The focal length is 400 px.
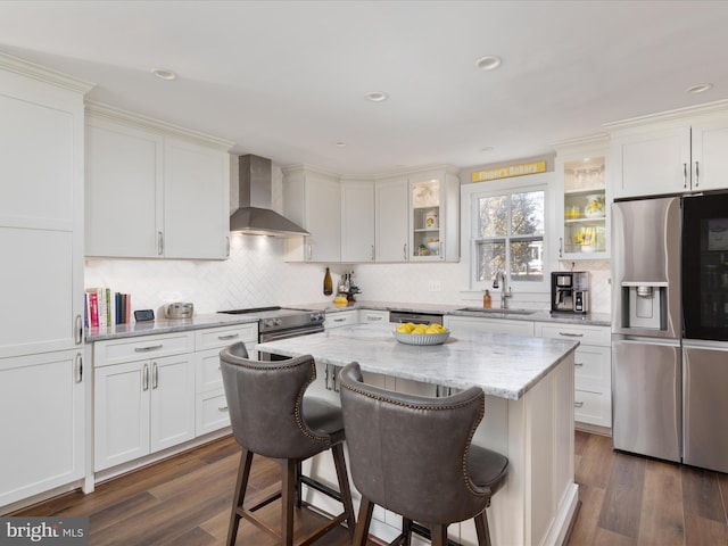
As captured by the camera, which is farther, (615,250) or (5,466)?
(615,250)

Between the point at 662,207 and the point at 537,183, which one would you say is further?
the point at 537,183

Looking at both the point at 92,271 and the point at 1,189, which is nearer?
the point at 1,189

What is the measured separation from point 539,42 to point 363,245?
3191 millimetres

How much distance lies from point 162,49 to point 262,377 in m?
1.81

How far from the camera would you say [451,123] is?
126 inches

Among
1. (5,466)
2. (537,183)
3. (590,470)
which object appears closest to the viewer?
(5,466)

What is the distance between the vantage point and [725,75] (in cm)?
241

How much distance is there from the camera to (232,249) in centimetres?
412

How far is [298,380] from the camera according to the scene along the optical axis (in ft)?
5.28

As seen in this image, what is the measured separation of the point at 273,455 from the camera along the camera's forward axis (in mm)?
1680

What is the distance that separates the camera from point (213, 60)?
2.23m

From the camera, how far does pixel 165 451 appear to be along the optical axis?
2984 mm

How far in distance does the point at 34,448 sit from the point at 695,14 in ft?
13.3

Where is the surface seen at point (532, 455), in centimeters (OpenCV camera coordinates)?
(68, 74, 162)

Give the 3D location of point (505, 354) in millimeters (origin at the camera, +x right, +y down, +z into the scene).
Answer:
(700, 402, 1980)

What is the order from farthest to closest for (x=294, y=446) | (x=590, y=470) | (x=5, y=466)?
(x=590, y=470) → (x=5, y=466) → (x=294, y=446)

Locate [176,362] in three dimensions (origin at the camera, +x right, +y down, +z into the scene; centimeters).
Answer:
(-139, 67, 299)

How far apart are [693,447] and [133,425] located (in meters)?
3.87

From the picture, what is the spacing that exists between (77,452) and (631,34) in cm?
386

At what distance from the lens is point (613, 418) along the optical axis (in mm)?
3096

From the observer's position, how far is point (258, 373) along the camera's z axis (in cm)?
160

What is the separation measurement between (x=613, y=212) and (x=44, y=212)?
3879 millimetres
